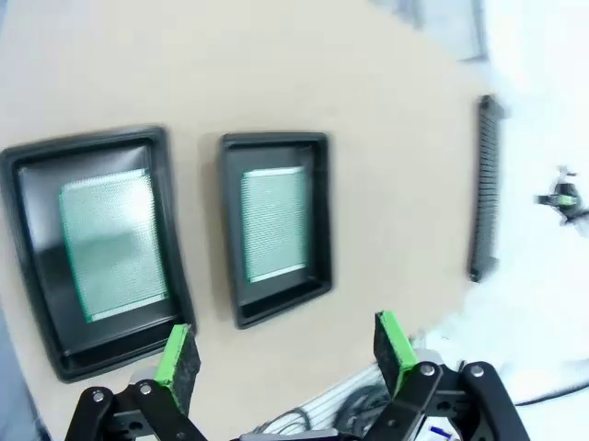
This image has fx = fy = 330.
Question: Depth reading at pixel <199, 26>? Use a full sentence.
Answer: Along the camera's viewing axis, pixel <199, 26> is 10.7 in out.

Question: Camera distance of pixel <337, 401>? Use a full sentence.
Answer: The camera sees pixel <337, 401> at a depth of 29.0 in.

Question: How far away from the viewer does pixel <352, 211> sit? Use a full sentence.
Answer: Pixel <352, 211> is at a depth of 17.6 in.

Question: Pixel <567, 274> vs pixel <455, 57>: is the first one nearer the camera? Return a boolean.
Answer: false

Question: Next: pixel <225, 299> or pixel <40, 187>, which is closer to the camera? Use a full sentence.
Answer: Of pixel <225, 299> and pixel <40, 187>, the camera is closer to pixel <40, 187>.

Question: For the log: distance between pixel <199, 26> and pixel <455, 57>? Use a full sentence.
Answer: Measured in 3D, the distance from pixel <199, 26> to pixel <455, 57> is 23.7 in.

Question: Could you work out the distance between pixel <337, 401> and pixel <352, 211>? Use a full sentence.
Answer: distance from pixel <337, 401> to pixel <352, 211> is roughly 21.3 in

